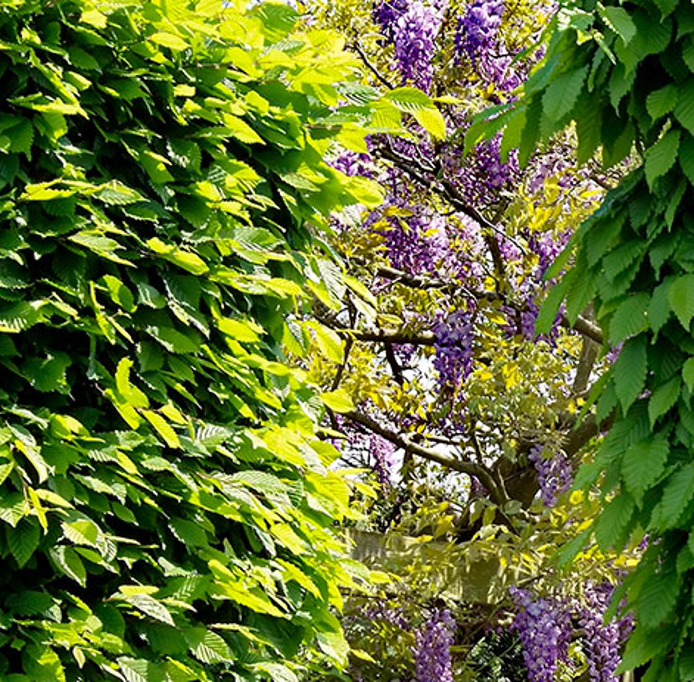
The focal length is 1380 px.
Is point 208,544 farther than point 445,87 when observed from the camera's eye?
No

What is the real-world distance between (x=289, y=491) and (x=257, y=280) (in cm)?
59

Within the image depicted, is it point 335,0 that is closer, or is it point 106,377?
point 106,377

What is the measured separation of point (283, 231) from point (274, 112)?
350mm

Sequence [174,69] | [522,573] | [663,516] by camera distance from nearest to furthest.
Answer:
[663,516] < [174,69] < [522,573]

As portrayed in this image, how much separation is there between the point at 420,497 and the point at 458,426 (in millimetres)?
620

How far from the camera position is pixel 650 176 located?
3156 millimetres

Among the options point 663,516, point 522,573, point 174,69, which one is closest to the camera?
point 663,516

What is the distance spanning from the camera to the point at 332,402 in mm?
4152

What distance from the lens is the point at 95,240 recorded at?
3.34 metres

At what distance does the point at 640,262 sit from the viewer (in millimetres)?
3284

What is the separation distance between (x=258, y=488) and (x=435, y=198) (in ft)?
13.2

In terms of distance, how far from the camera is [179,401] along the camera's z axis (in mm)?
3643

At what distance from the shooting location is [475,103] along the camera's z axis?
7244 mm

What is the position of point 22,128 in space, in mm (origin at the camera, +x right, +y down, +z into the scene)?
(-768, -504, 3330)

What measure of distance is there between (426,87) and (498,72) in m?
0.42

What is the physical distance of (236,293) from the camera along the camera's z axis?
12.6 feet

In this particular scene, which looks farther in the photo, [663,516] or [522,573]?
[522,573]

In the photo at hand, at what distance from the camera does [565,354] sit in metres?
7.68

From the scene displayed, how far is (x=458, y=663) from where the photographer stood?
8.29 m

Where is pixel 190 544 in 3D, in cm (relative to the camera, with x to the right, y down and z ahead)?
(-39, 51, 350)

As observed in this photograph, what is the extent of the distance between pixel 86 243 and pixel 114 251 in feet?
0.60

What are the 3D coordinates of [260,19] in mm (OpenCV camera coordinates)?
(-249, -925, 3991)
